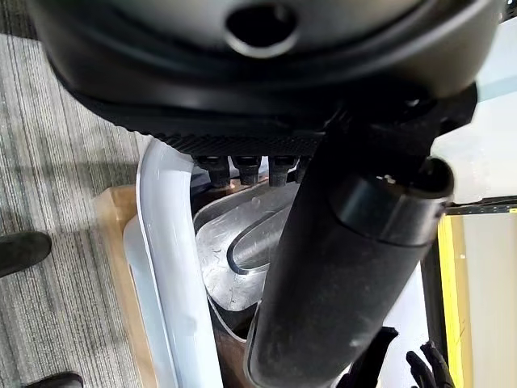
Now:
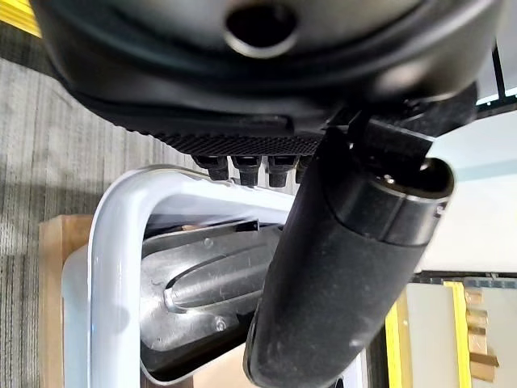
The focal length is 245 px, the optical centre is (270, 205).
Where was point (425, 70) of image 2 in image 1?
on the gripper
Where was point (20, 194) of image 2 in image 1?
[68, 174]
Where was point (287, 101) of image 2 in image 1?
on the gripper
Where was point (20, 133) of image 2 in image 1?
[51, 113]
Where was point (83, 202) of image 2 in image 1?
[126, 173]
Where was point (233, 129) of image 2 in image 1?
on the gripper
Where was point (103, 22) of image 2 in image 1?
on the gripper
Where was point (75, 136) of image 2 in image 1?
hidden
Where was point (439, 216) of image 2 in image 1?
on the gripper
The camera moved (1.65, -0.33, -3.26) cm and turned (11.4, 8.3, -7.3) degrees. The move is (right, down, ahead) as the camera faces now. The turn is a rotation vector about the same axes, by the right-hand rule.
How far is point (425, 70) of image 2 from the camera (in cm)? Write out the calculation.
Same point in image 1: it moves with the camera, so can't triangulate
Estimated depth ≈ 5.0 cm
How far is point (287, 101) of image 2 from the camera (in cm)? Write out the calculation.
Same point in image 1: it moves with the camera, so can't triangulate
Estimated depth ≈ 5.8 cm
